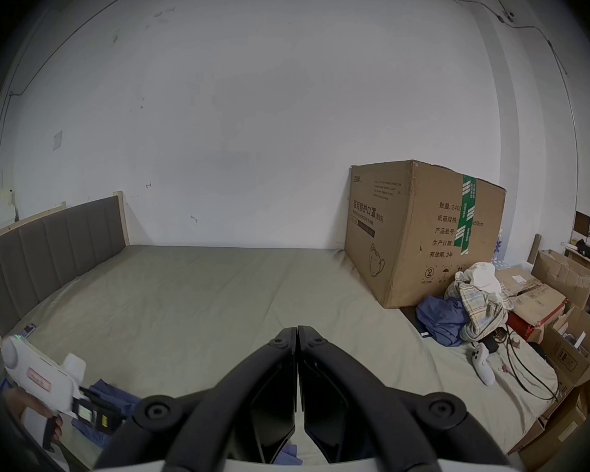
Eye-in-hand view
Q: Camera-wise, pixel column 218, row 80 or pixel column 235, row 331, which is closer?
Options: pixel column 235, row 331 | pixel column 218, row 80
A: pixel column 235, row 331
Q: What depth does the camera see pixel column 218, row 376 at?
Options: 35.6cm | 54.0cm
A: 35.6cm
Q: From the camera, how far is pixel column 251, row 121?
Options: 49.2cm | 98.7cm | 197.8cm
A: 98.7cm
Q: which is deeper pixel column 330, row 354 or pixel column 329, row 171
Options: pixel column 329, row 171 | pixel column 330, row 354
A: pixel column 329, row 171
